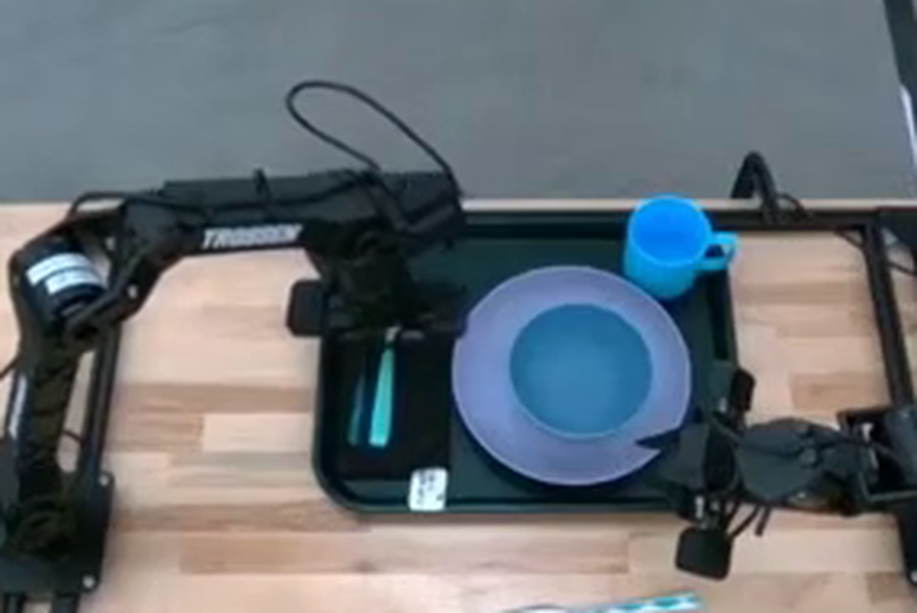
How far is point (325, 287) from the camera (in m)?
1.054
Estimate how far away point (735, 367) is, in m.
0.883
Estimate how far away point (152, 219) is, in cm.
75.3
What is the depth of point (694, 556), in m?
0.850
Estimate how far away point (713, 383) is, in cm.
88.5
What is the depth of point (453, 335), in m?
1.029
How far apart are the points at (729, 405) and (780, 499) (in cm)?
10.1
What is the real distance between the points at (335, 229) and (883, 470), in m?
0.480
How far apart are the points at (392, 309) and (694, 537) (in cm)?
37.1
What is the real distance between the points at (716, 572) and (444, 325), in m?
0.358
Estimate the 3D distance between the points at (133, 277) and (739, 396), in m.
0.503
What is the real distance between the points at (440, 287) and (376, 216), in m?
0.180
